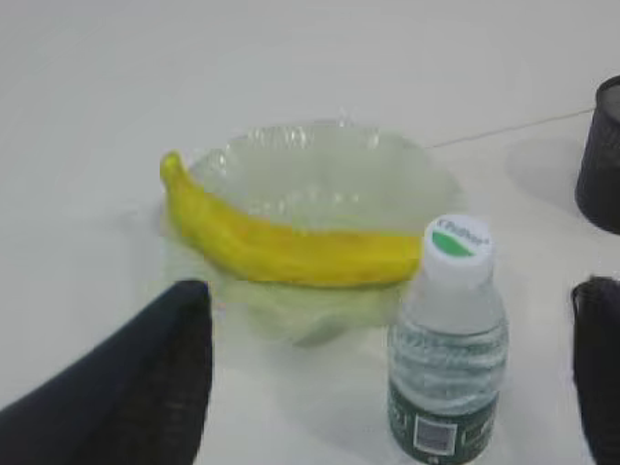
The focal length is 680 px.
Q: Measuring distance in pixels from the image's bottom edge, which of the banana or the bottle @ (449,334) is farther?
A: the banana
Q: To tow the banana over to the bottle @ (449,334), which way should the robot drag it, left or right?
A: right
Q: To get rid of the bottle @ (449,334) with a single half-width crop, which side should I cut away, right or left?
A: right
Q: Counting pixel rows from the top of the image, which of the banana or the bottle @ (449,334) has the higher row index?
A: the bottle
